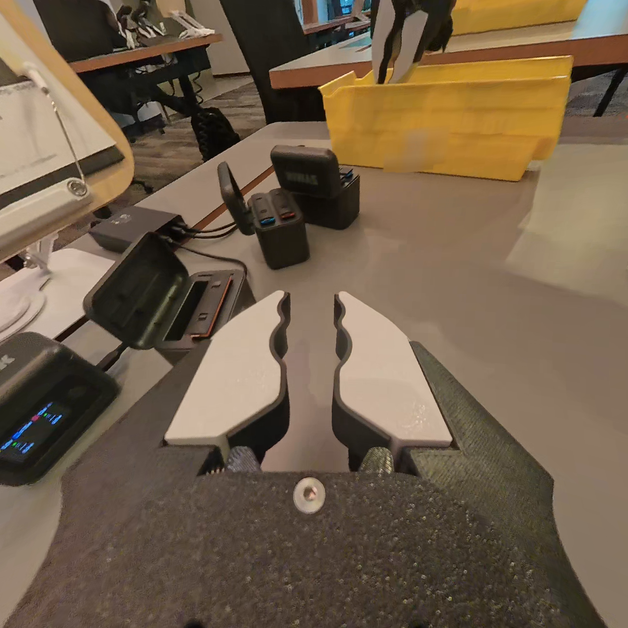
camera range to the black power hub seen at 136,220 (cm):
33
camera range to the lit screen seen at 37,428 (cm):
16
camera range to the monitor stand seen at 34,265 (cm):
30
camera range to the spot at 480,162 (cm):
34
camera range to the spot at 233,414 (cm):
7
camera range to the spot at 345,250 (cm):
29
